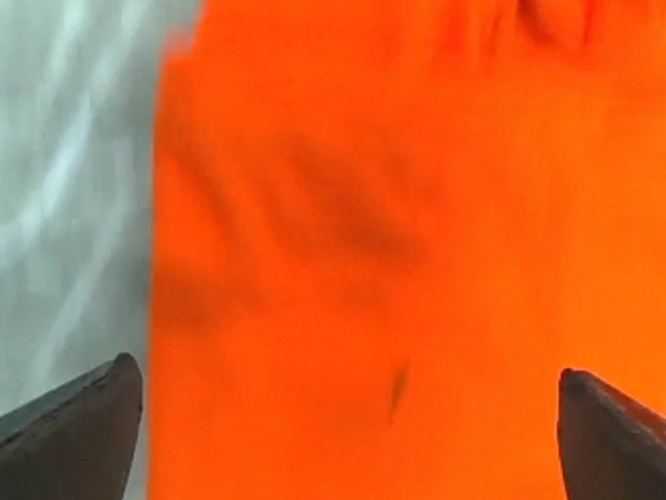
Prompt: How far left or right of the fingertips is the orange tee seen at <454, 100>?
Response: For the orange tee seen at <454, 100>: 2.8 cm right.

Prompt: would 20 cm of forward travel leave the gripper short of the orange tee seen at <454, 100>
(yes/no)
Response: no

